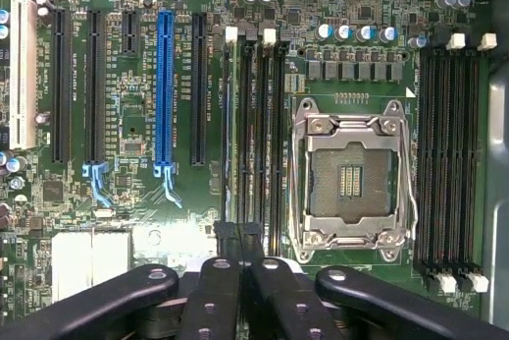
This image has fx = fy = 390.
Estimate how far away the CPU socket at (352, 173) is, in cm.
24.2
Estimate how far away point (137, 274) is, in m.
0.10
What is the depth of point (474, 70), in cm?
24.3
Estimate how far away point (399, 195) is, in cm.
24.3
